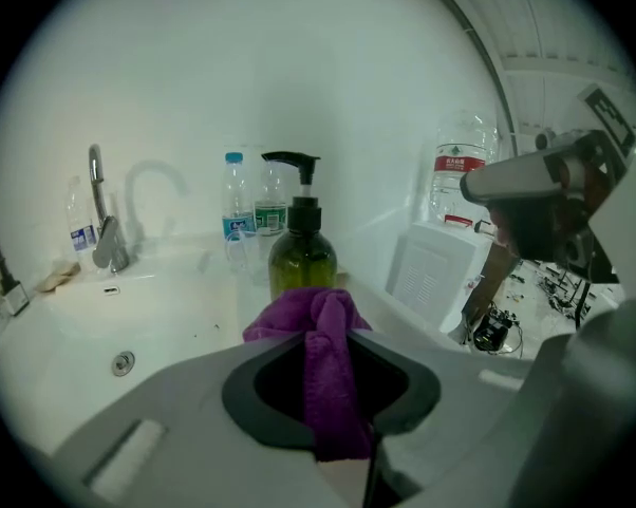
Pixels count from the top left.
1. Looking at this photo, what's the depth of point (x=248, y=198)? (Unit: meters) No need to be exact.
Estimated at 0.30 m.
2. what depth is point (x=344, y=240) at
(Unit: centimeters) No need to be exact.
56 cm.
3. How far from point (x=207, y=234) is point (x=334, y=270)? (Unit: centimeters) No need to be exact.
Estimated: 37 cm.
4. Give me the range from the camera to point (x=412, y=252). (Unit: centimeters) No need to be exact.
Maybe 64 cm.
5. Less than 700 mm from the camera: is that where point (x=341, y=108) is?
Yes.
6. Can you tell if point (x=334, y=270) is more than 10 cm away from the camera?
Yes.
